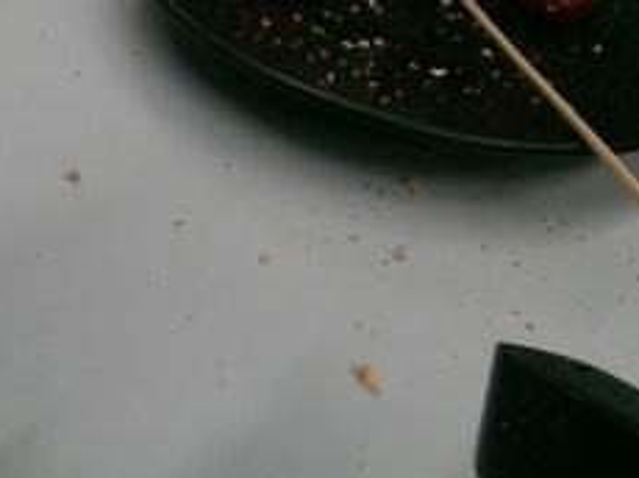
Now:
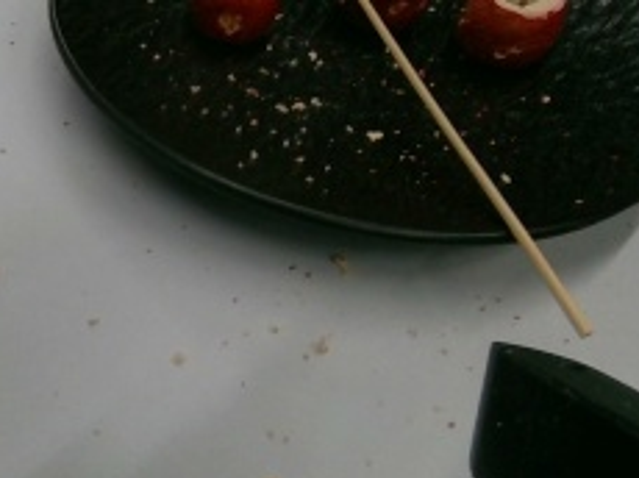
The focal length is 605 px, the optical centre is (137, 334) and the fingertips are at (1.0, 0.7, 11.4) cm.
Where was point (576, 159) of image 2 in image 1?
[634, 96]
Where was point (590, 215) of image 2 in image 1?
out of view
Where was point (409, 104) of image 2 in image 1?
[469, 48]
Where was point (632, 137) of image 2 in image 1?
out of view
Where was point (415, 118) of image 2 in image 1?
[474, 60]
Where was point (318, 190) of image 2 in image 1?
[394, 107]
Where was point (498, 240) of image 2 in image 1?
[574, 152]
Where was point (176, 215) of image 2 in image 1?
[251, 135]
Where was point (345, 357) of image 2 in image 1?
[423, 264]
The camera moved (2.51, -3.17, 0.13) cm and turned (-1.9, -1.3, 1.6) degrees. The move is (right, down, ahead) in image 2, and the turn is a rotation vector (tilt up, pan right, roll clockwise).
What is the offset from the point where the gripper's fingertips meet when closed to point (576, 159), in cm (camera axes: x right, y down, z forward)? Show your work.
Same point in image 1: (634, 96)
Lens distortion: small
Without the rotation = (634, 96) rotated by (1.9, 1.3, -1.6) degrees = (657, 53)
Shift in y = 53 - 159 = -106 px
Pixels from centre = 53 - 334 = -281 px
Depth = (focal length * move down - pixels from centre * move ahead) / shift = (605 * (-3.17) - (-281) * 0.13) / (-106) = (-1917.85 - (-36.53)) / (-106) = -1881.32 / (-106) = 17.7 cm
Right of the camera: about 13.0 cm
Down from the camera: about -5.2 cm
From the fingertips = (right, down, depth) - fingertips = (13.0, -5.2, 17.7) - (1.0, 0.7, 11.4) = (12.0, -5.9, 6.3) cm
Would the fingertips close on that exact spot? no
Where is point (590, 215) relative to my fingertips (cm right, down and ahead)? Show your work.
Same point in image 1: out of view, so can't triangulate
Depth by eye: about 15.4 cm
Right of the camera: about 11.7 cm
Down from the camera: about -3.1 cm
From the fingertips = (right, down, depth) - fingertips = (11.7, -3.1, 15.4) - (1.0, 0.7, 11.4) = (10.7, -3.8, 4.0) cm
Would the fingertips close on that exact spot? no
